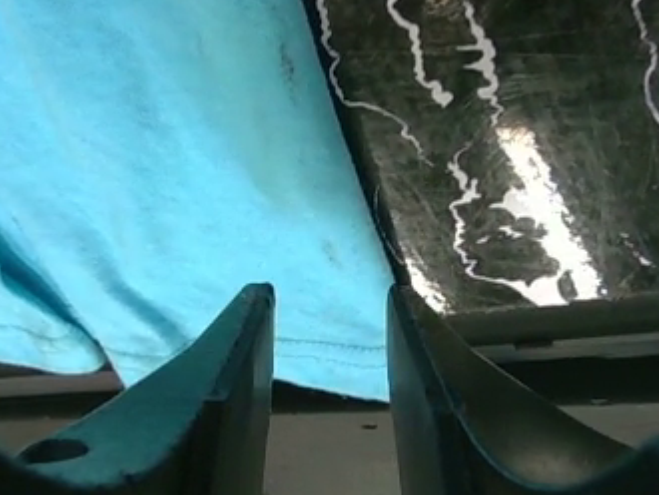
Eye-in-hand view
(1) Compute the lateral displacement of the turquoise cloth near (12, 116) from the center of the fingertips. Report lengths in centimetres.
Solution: Roughly 6.8 centimetres left for the turquoise cloth near (12, 116).
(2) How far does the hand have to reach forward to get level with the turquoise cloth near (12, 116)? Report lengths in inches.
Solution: About 1.7 inches, forward only.
